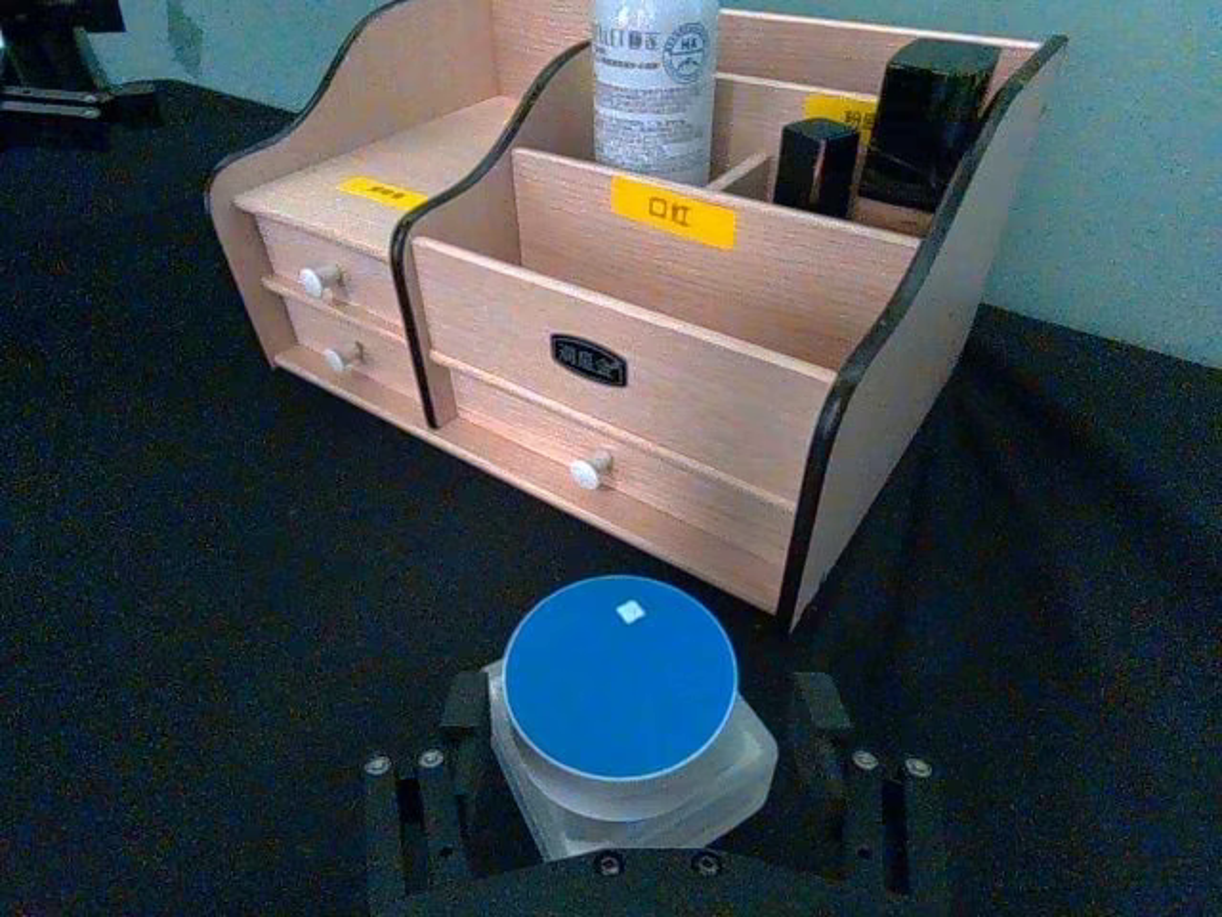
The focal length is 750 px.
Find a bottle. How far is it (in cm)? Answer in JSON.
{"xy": [655, 46], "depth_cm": 24.7}
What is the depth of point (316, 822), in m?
0.202
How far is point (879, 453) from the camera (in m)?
0.252
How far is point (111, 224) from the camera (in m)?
0.504
